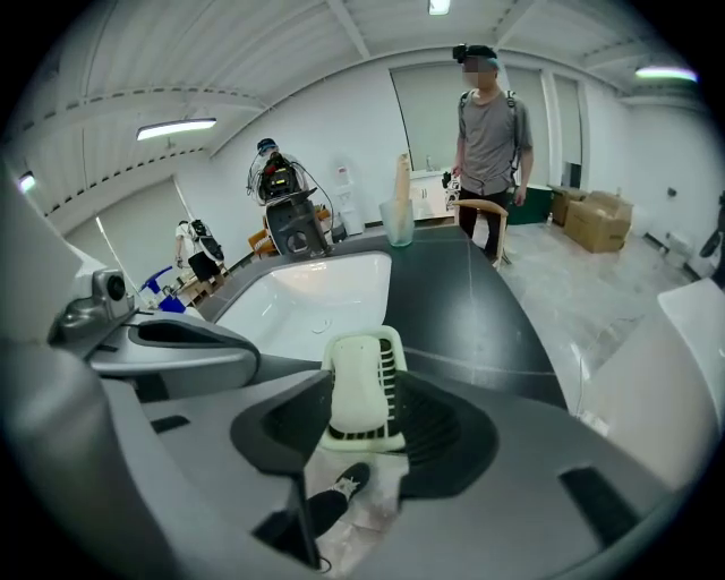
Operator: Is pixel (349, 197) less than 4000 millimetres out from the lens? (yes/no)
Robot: yes
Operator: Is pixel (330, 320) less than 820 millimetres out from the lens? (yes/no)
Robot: yes
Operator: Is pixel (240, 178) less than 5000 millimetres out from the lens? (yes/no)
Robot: yes
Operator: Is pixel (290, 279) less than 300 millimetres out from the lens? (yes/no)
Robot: no
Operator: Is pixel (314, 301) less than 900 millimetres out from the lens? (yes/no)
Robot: yes
